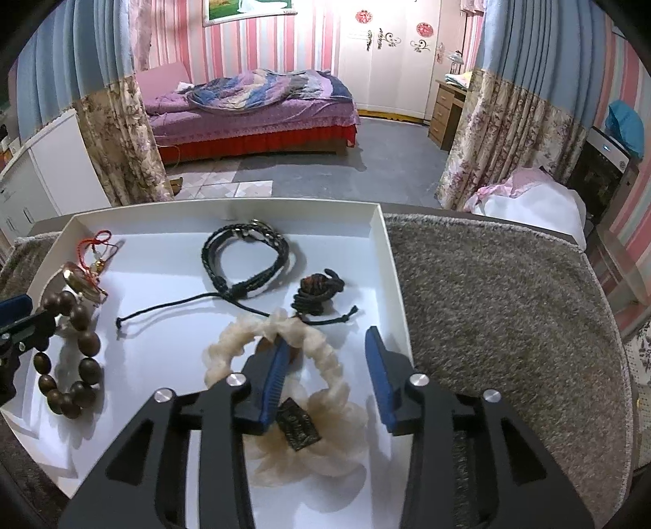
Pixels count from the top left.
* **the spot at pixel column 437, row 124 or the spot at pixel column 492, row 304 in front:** spot at pixel column 492, row 304
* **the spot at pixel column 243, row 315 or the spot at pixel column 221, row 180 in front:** spot at pixel column 243, row 315
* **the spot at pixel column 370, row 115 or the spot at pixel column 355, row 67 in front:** spot at pixel column 355, row 67
